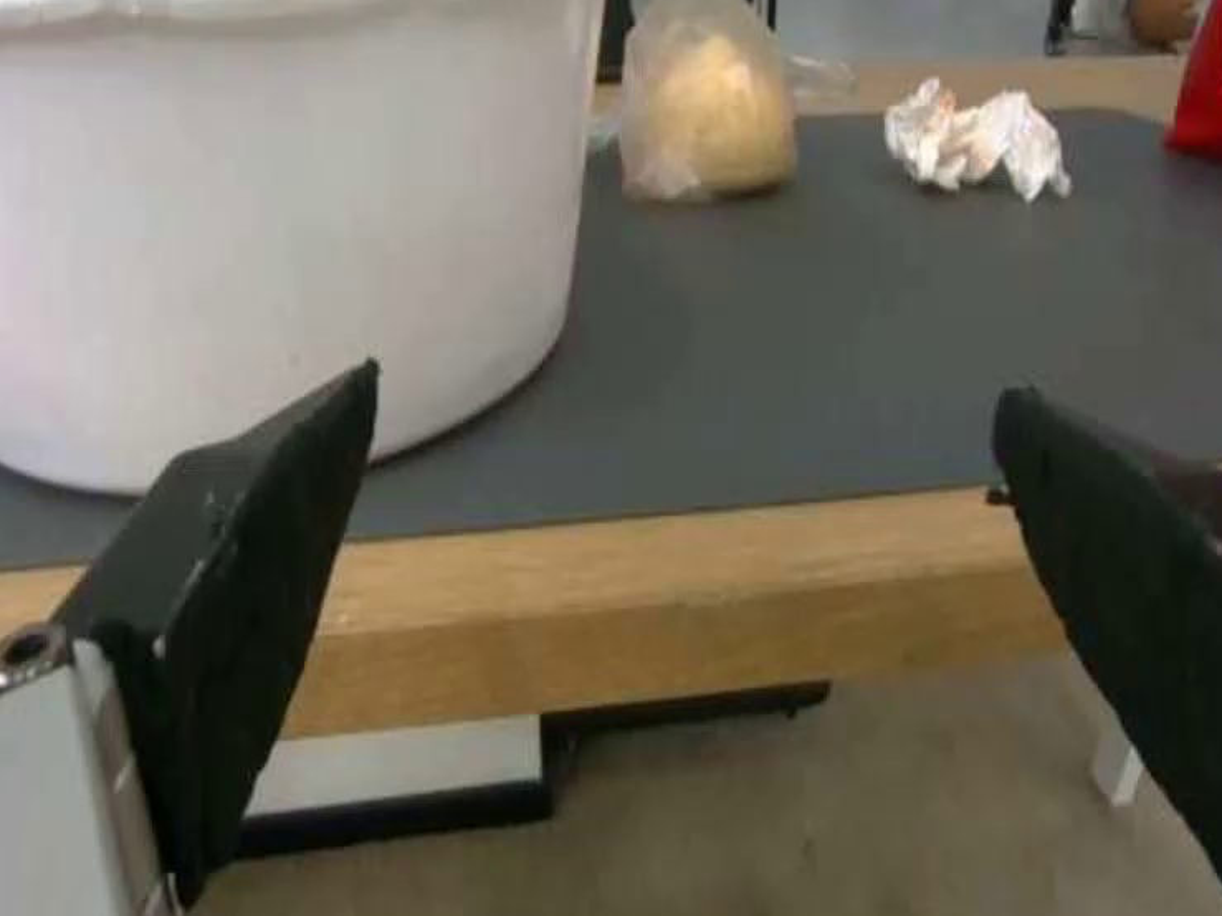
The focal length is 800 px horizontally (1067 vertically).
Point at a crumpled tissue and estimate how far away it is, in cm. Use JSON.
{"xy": [978, 138], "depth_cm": 42.1}
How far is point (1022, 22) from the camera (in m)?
3.105
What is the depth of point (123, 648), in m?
0.076
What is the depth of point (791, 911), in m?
1.004
